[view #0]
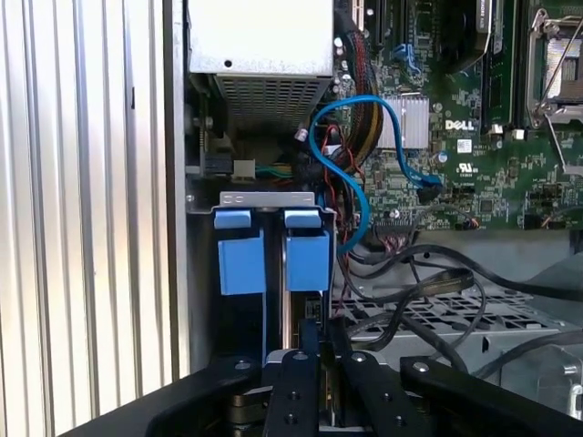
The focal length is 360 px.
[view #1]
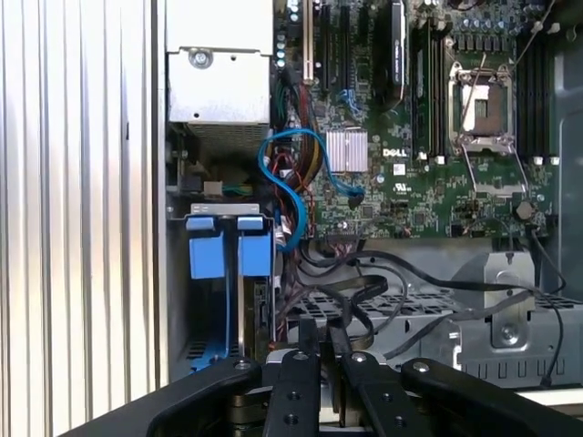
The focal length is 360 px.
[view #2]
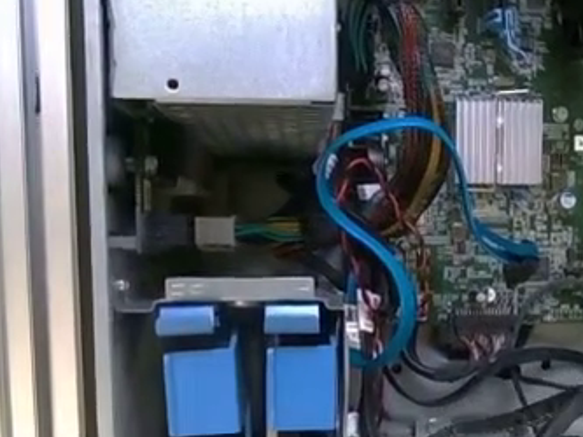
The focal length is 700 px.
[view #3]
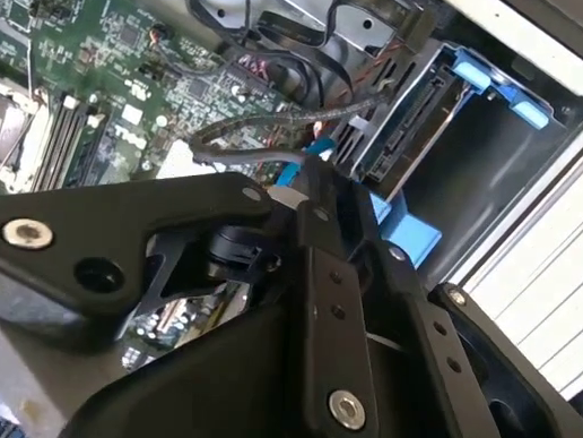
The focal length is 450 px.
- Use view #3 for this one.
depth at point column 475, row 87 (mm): 192
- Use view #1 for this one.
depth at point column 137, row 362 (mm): 371
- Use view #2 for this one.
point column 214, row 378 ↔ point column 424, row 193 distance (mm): 125
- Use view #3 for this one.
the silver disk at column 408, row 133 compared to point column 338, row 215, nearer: point column 338, row 215
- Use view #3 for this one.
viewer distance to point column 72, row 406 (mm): 63
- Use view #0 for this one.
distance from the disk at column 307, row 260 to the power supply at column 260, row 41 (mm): 98
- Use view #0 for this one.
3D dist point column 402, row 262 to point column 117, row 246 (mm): 246
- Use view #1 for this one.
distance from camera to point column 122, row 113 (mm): 370
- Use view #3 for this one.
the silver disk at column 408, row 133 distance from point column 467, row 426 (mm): 152
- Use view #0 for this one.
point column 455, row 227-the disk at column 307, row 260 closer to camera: disk at column 307, row 260
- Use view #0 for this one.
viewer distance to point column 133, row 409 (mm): 87
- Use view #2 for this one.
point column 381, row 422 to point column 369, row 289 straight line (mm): 94
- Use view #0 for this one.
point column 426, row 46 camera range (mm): 303
